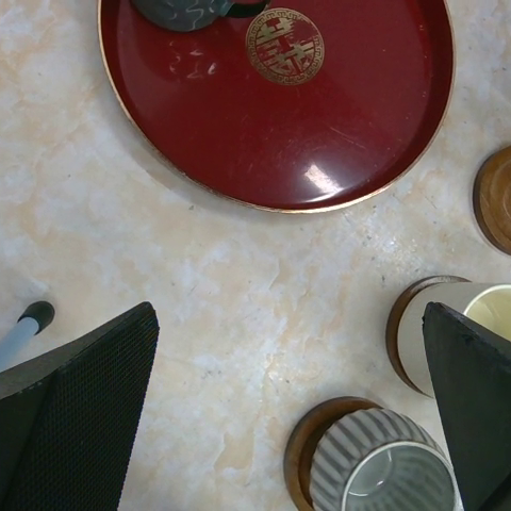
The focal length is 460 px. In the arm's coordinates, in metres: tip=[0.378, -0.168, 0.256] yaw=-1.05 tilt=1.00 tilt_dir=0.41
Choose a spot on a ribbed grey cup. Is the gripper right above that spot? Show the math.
Ribbed grey cup: pixel (371, 433)
Going straight down, the gripper lands at: (240, 313)
Gap right in the image ≈ 0.087 m
Gap up in the image ≈ -0.085 m
Image right, in the arm's axes = (cos(yaw), sin(yaw)) = (cos(-1.05), sin(-1.05)) = (0.498, -0.867)
Image up, in the arm's axes = (-sin(yaw), cos(yaw)) = (0.867, 0.498)
Move = gap right * image right + gap up * image up = 0.087 * (0.498, -0.867) + (-0.085) * (0.867, 0.498) = (-0.030, -0.118) m
New position = tip + move = (0.378, -0.168) + (-0.030, -0.118) = (0.348, -0.286) m
Length of the move = sqrt((-0.030)^2 + (-0.118)^2) = 0.122 m
Lined up (within 0.02 m)? 0.122 >= 0.02, so no
